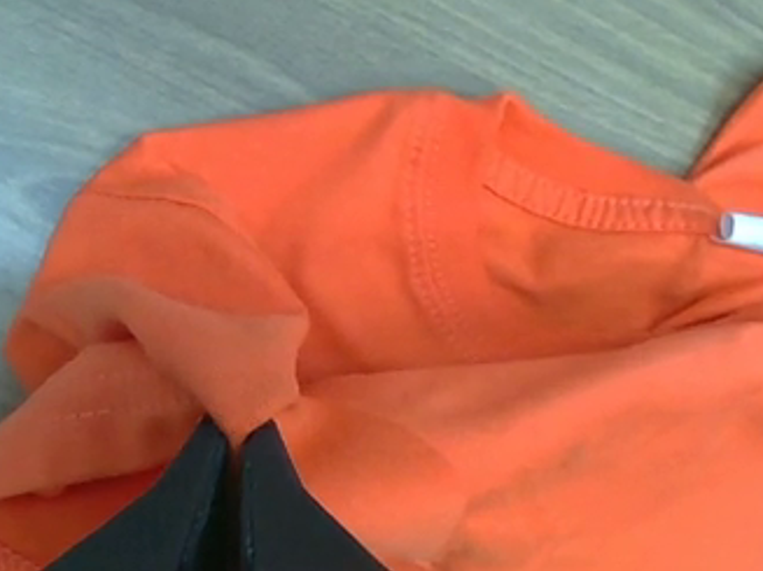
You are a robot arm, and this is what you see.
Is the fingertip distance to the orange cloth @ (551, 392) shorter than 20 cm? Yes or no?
yes
